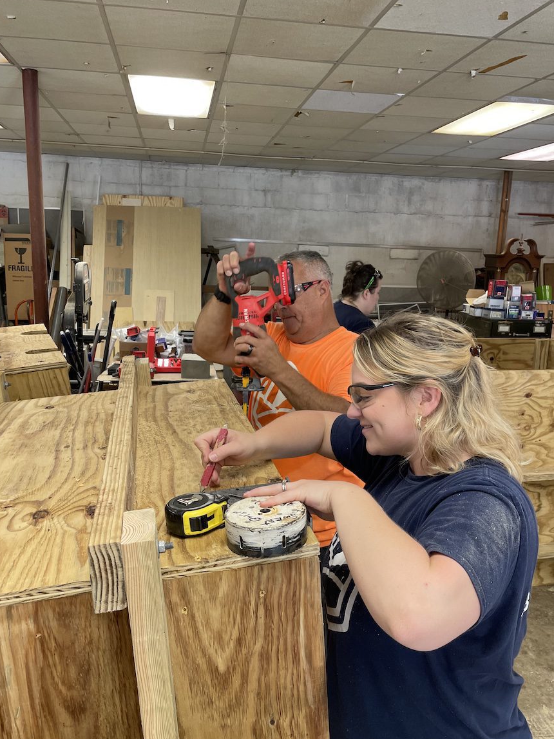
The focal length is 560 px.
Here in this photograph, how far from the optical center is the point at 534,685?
2290 mm

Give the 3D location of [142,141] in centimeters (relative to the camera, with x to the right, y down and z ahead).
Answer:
(-157, -266, 655)

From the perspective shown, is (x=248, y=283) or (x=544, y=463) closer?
(x=248, y=283)

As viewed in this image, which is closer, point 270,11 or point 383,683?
point 383,683

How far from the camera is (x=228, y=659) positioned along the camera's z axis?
72 cm

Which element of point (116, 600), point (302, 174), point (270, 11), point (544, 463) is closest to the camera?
point (116, 600)

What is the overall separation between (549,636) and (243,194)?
6.95 m

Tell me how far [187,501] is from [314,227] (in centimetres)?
796

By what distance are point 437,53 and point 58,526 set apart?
13.2 ft

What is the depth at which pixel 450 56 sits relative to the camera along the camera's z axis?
149 inches

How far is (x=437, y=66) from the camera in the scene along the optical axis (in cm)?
397

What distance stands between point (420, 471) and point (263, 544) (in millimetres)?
423

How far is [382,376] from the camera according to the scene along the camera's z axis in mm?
988

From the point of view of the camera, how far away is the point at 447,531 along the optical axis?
745 mm

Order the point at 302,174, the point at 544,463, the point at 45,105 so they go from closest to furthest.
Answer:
the point at 544,463
the point at 45,105
the point at 302,174

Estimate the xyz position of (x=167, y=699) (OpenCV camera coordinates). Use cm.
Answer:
(-13, 40, 66)

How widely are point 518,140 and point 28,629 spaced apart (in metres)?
6.86

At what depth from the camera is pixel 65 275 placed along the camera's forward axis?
6.94m

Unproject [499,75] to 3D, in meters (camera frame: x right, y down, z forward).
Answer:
(1.65, -2.17, 4.18)

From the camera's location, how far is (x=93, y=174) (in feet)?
25.4

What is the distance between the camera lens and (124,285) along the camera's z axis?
7073mm

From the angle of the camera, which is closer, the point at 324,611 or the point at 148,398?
the point at 324,611

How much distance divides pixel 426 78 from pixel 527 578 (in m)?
4.28
